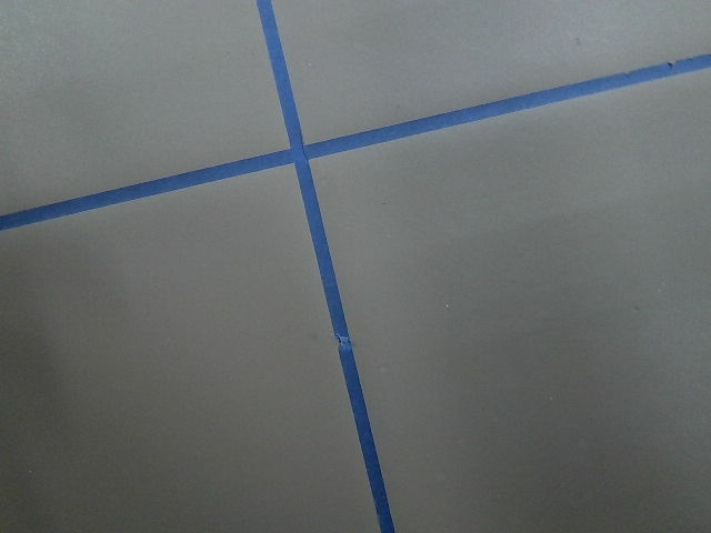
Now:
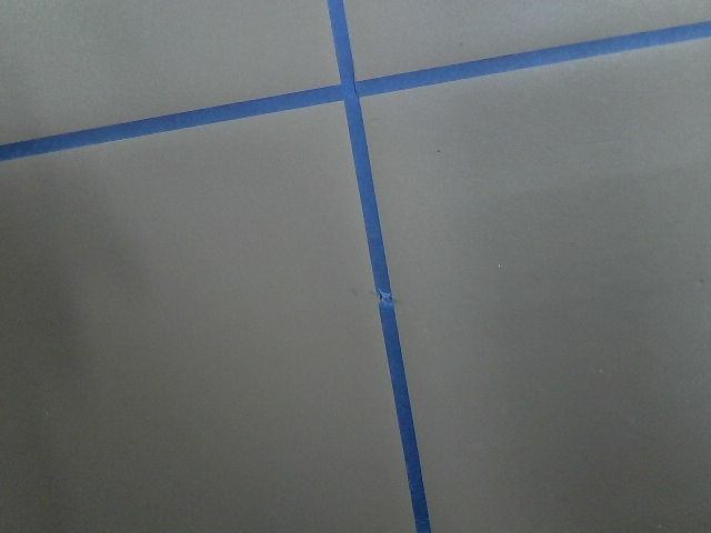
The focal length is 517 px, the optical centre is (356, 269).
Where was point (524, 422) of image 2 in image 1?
[482, 451]
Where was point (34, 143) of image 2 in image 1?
[11, 217]
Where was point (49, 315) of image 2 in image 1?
[29, 377]
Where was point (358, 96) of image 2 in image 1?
[307, 158]
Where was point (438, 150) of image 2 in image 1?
[383, 203]
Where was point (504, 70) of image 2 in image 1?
[438, 128]
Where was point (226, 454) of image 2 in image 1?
[201, 500]
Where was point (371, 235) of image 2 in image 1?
[327, 284]
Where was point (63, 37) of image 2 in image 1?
[35, 120]
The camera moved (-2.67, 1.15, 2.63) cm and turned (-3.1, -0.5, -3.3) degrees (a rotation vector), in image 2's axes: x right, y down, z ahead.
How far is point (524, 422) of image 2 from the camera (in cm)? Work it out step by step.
Match in image 1: (482, 451)
Lens distortion: small
Corrected for the turn = (482, 451) rotated by (3.1, 0.5, 3.3) degrees = (475, 427)
Shift in x = 475 - 524 = -49 px
Pixels from centre = 475 - 356 = 119 px
Depth = (focal length * move right - pixels from centre * move ahead) / shift = (517 * (-2.67) - 119 * 2.63) / (-49) = (-1380.39 - 312.97) / (-49) = -1693.36 / (-49) = 34.6 cm
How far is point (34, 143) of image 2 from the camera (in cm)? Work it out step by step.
Match in image 1: (11, 217)
Lens distortion: small
Corrected for the turn = (11, 217) rotated by (3.1, 0.5, 3.3) degrees = (19, 169)
Shift in y = 169 - 143 = 26 px
Pixels from centre = 169 - 269 = -100 px
Depth = (focal length * move down - pixels from centre * move ahead) / shift = (517 * 1.15 - (-100) * 2.63) / 26 = (594.55 - (-263)) / 26 = 857.55 / 26 = 33.0 cm
